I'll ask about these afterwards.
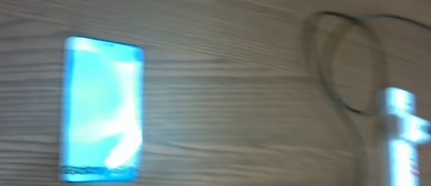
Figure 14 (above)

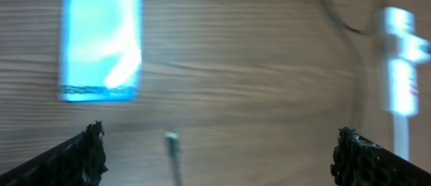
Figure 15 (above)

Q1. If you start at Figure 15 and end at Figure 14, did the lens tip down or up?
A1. up

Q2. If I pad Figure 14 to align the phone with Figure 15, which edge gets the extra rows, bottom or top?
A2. bottom

